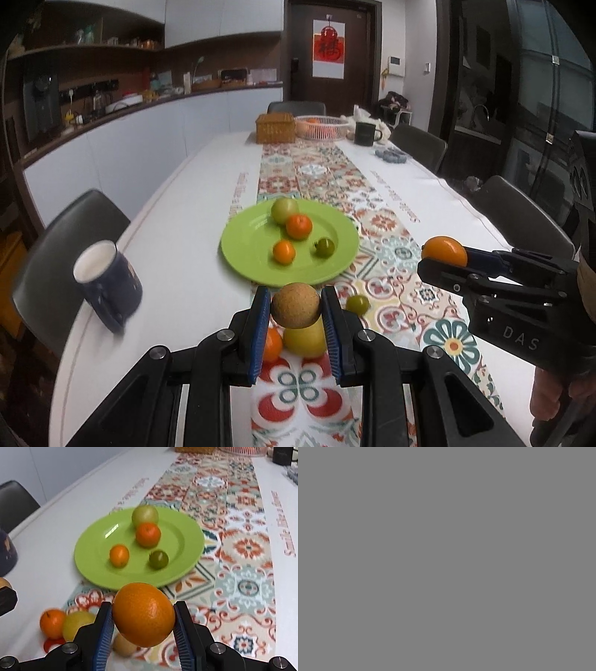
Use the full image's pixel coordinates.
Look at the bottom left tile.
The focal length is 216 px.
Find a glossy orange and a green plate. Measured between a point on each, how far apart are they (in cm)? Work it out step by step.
Glossy orange: pixel (143, 614), depth ≈ 9.9 cm
Green plate: pixel (186, 549), depth ≈ 34.1 cm
Offset across the image ≈ 7.4 cm
Depth offset = 34.1 - 9.9 = 24.2 cm
Straight-line distance = sqrt(offset across the image^2 + depth offset^2) = sqrt(7.4^2 + 24.2^2) = 25.3 cm
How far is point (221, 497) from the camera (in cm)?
49.7
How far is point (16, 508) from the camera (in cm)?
55.4
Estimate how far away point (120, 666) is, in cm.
22.1
